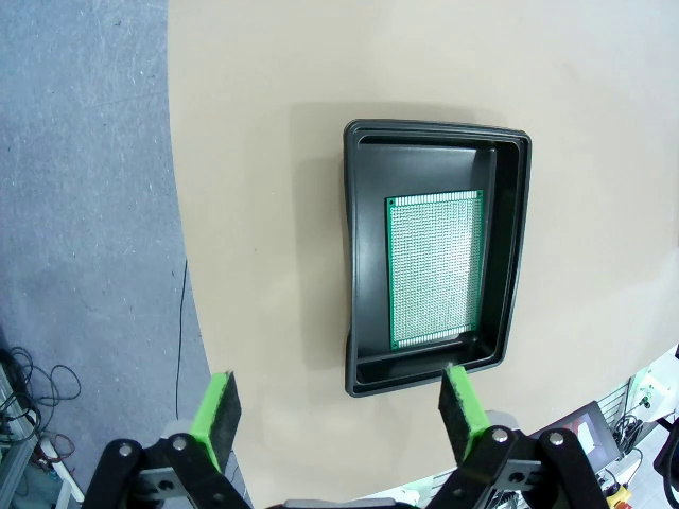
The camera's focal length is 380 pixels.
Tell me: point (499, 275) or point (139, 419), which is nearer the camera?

point (499, 275)

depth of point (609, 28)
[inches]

10.8

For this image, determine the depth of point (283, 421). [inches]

11.4

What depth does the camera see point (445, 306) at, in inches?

11.8

